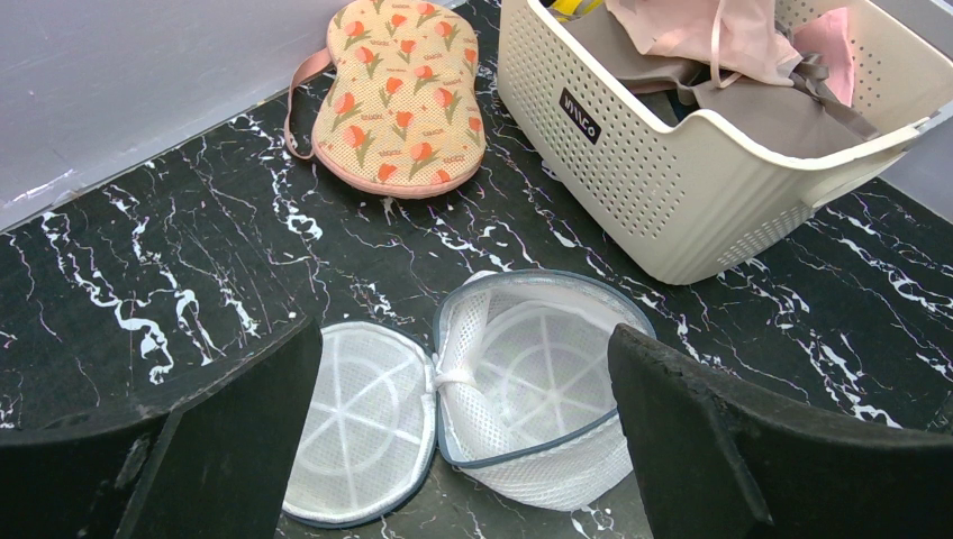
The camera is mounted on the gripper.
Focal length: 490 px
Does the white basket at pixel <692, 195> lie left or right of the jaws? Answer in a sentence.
Aligning the TCP with the white basket at pixel <692, 195> requires a shift to the right.
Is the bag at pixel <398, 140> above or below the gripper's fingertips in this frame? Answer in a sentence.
In the frame, the bag at pixel <398, 140> is above the gripper's fingertips.
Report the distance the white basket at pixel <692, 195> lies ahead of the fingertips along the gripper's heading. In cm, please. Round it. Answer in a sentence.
The forward distance from the fingertips along the gripper's axis to the white basket at pixel <692, 195> is 20 cm.
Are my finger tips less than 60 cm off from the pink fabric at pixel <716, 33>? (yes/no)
Yes.
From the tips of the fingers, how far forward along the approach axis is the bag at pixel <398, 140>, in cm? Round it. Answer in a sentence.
The bag at pixel <398, 140> lies ahead of the gripper tips, along the gripper axis, by 34 cm.
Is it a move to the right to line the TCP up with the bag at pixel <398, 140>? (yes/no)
No.
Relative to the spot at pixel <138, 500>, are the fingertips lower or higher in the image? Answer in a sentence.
The fingertips are higher in the image.
